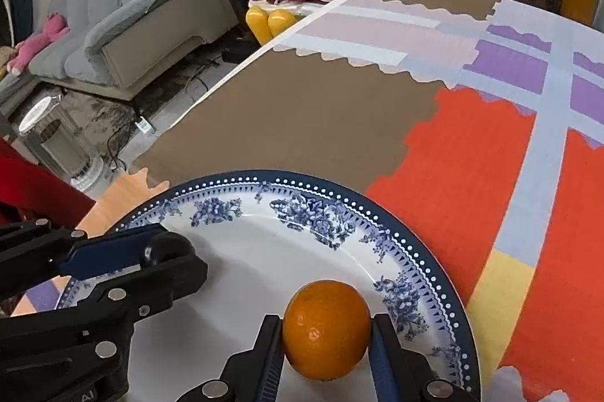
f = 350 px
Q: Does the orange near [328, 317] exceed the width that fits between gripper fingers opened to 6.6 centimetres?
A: No.
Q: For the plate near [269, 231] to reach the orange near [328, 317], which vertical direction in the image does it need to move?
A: Down.
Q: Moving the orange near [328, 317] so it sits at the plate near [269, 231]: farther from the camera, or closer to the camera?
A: Farther.
